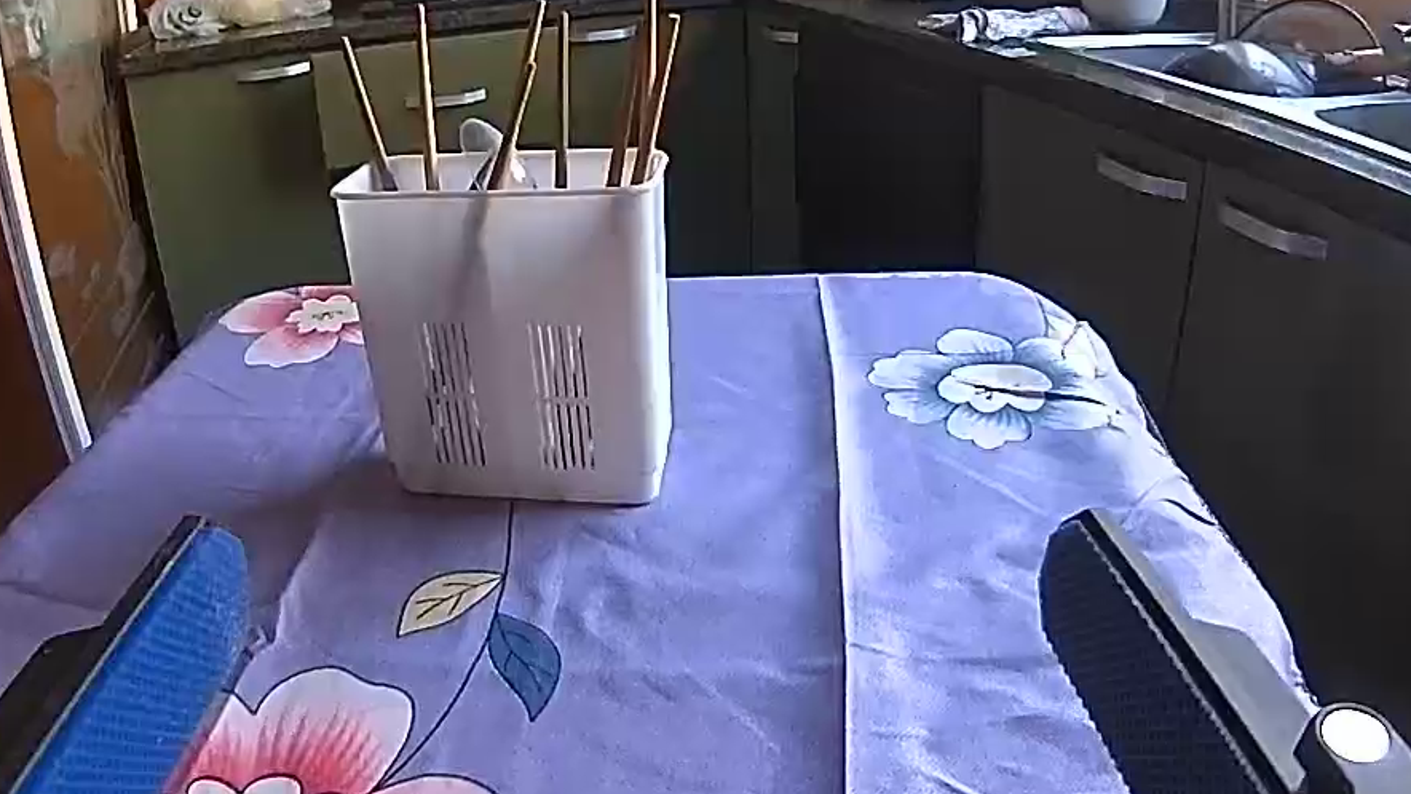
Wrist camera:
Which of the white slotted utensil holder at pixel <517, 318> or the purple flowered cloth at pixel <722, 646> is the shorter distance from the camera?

purple flowered cloth

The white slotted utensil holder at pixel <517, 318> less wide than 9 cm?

No

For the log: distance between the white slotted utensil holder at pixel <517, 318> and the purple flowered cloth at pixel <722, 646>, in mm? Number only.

164

